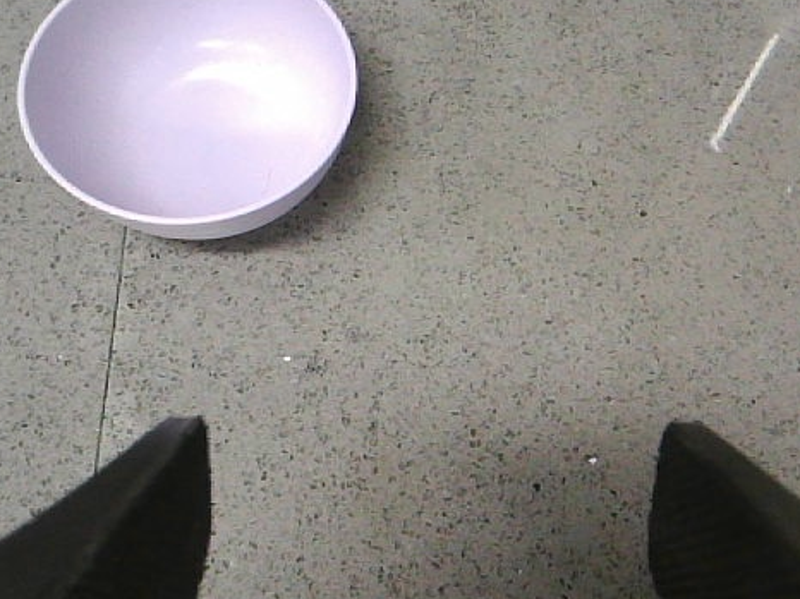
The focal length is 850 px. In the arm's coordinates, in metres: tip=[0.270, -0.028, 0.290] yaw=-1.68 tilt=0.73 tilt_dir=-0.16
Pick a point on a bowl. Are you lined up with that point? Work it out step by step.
Bowl: pixel (186, 98)
Going straight down, the gripper lands at: (397, 549)
Gap right in the picture ≈ -0.103 m
Gap up in the picture ≈ 0.197 m
Picture right, in the arm's axes = (cos(yaw), sin(yaw)) = (cos(-1.68), sin(-1.68)) = (-0.109, -0.994)
Picture up, in the arm's axes = (-sin(yaw), cos(yaw)) = (0.994, -0.109)
Move = gap right · picture right + gap up · picture up = -0.103 · (-0.109, -0.994) + 0.197 · (0.994, -0.109) = (0.207, 0.081) m
Target = tip + move = (0.270, -0.028) + (0.207, 0.081) = (0.477, 0.053) m
Length of the move = √(0.207² + 0.081²) = 0.222 m
Lined up (within 0.02 m)? 0.222 ≥ 0.02, so no
